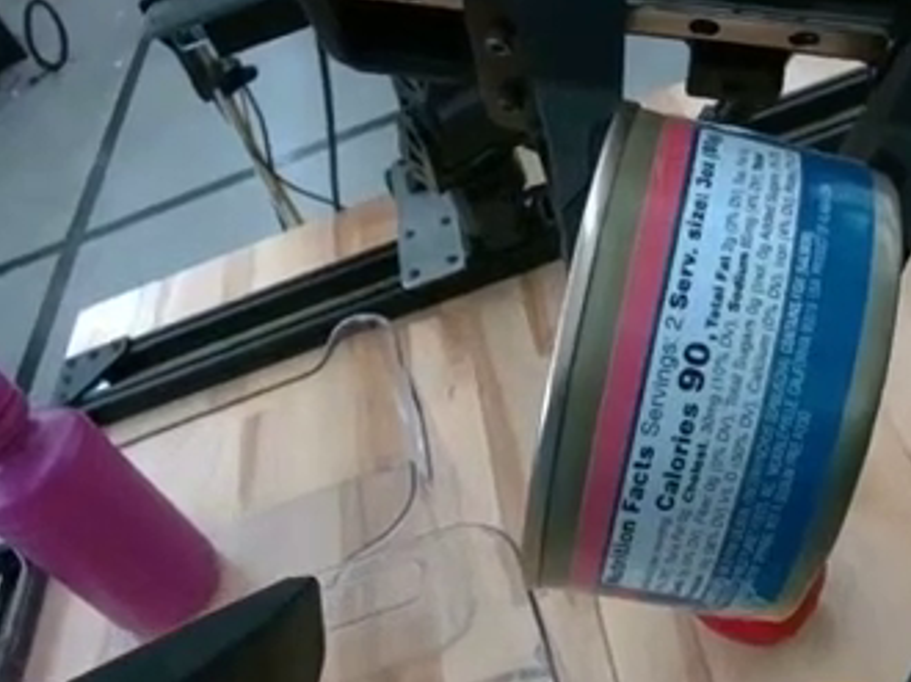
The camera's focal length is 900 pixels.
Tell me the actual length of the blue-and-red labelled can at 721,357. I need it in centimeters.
It measures roughly 7.2 cm.

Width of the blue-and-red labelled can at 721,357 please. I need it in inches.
Around 1.7 in across.

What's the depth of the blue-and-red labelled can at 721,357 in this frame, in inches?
It's roughly 4.8 in from the lens.

